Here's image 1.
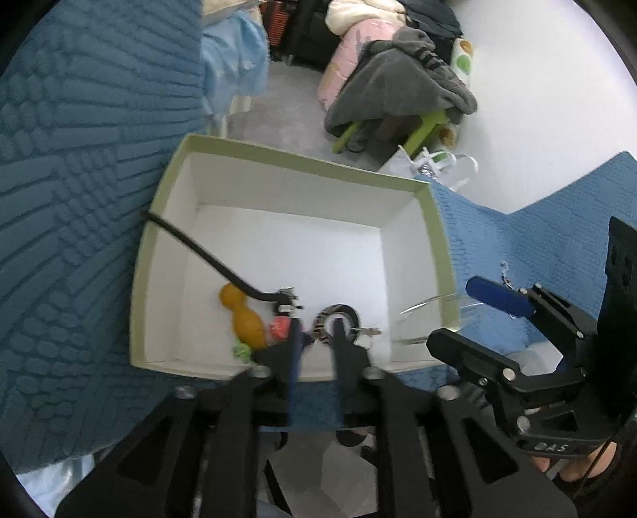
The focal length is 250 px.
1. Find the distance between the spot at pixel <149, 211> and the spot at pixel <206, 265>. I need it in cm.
roughly 11.1 cm
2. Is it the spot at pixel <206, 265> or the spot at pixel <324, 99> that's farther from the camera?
The spot at pixel <324, 99> is the more distant one.
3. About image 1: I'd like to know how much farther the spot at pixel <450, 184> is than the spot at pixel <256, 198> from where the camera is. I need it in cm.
Looks like 42.9 cm.
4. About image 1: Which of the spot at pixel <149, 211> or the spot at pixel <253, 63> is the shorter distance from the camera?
Looks like the spot at pixel <149, 211>.
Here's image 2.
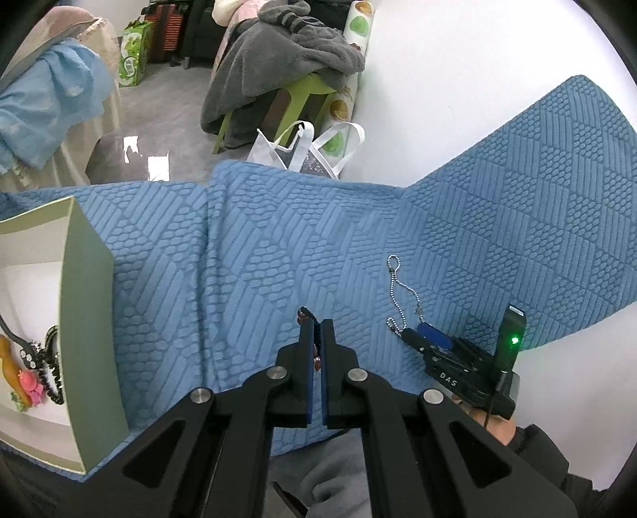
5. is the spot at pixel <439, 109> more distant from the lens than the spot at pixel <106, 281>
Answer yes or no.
yes
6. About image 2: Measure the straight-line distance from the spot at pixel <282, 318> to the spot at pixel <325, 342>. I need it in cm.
16.2 cm
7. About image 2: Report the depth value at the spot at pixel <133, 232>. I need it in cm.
I'd say 21.0 cm.
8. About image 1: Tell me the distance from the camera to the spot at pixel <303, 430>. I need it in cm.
20.7 cm or so.
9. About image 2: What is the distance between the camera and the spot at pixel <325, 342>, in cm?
Roughly 9.8 cm.
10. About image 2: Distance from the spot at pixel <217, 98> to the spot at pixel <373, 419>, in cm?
I get 84.9 cm.
